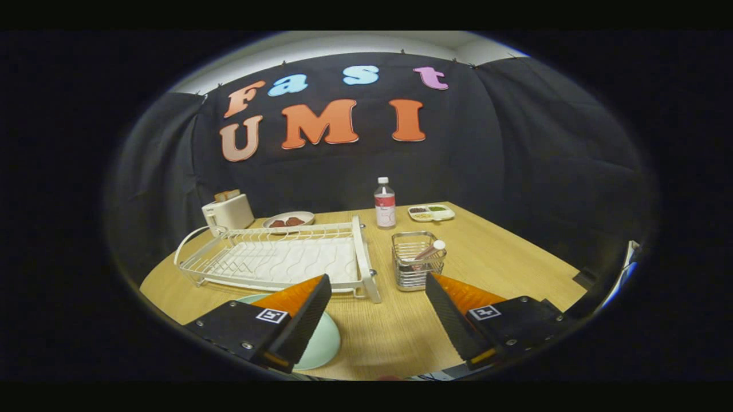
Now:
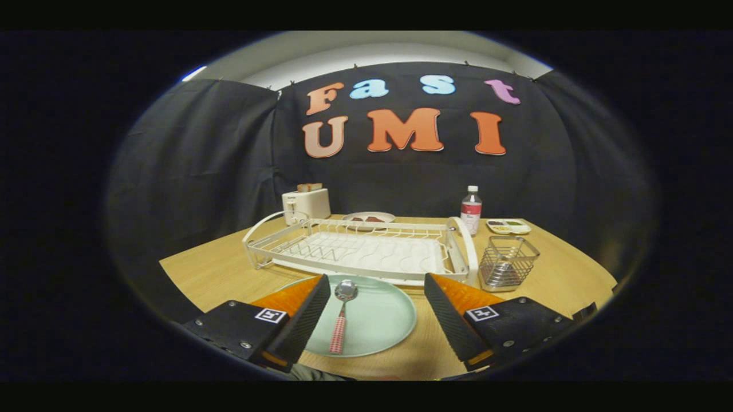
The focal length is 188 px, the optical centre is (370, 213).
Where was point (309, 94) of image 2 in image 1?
[230, 95]
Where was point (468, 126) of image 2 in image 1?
[386, 114]
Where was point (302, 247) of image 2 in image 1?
[227, 260]
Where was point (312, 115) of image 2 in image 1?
[229, 117]
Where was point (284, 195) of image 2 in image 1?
[203, 208]
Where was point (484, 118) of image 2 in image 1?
[404, 105]
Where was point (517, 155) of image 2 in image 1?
[437, 140]
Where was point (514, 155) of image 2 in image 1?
[434, 140]
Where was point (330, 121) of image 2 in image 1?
[245, 122]
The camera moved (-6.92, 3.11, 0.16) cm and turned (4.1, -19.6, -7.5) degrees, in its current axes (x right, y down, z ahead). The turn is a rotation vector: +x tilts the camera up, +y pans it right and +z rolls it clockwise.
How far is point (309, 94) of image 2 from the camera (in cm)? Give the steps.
Match in image 1: (230, 95)
Lens distortion: too large to triangulate
Depth by eye ≈ 85.9 cm
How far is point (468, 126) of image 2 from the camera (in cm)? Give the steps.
Match in image 1: (386, 114)
Lens distortion: too large to triangulate
Depth by eye ≈ 64.6 cm
